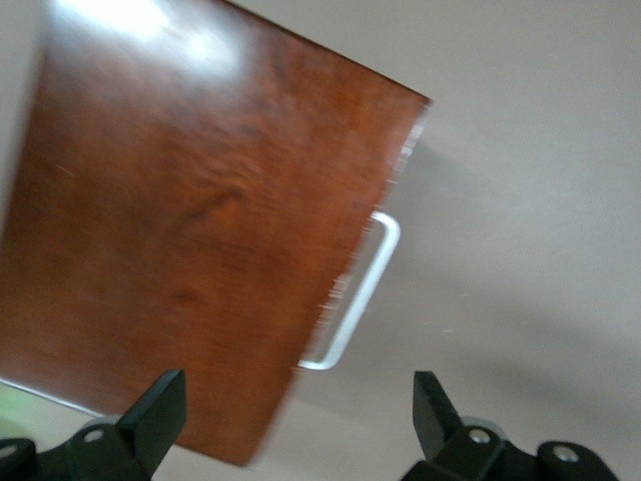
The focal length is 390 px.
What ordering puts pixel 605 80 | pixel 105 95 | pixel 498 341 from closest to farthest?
pixel 105 95 → pixel 605 80 → pixel 498 341

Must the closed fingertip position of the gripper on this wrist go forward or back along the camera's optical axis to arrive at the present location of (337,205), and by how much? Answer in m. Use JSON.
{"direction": "forward", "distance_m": 0.119}

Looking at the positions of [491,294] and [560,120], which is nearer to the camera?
[560,120]

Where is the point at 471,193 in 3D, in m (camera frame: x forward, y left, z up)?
(0.494, -0.188, 0.065)

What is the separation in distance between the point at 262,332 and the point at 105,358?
131mm

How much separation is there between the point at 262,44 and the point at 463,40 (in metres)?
0.299

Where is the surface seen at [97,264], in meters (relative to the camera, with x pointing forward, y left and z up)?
(0.294, 0.172, -0.015)

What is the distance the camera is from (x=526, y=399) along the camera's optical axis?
563 mm

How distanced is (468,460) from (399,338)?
458 mm

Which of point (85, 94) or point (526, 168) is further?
point (526, 168)

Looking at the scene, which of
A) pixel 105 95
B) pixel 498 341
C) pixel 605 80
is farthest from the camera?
pixel 498 341

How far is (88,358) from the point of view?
0.313m

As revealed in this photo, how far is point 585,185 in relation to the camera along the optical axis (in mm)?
491

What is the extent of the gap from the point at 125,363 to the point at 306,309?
15.6cm

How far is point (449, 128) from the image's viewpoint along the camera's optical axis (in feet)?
1.556

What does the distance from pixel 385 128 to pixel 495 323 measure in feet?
1.245

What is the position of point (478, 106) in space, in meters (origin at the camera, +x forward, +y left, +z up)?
(0.468, -0.187, 0.167)

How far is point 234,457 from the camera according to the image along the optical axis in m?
0.334

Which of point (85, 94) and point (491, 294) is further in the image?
point (491, 294)

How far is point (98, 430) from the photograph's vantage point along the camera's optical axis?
10.4 centimetres

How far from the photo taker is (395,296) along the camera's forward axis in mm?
526

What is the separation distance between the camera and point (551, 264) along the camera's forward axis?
516 mm

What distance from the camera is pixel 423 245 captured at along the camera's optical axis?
1.671 feet

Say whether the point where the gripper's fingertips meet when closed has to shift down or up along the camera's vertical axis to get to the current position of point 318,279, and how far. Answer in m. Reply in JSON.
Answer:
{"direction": "up", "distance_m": 0.036}

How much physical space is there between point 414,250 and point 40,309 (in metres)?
0.403

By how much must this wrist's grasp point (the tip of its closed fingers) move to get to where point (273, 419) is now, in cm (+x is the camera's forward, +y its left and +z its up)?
(16.1, 3.2, -8.5)

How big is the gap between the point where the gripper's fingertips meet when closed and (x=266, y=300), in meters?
0.142
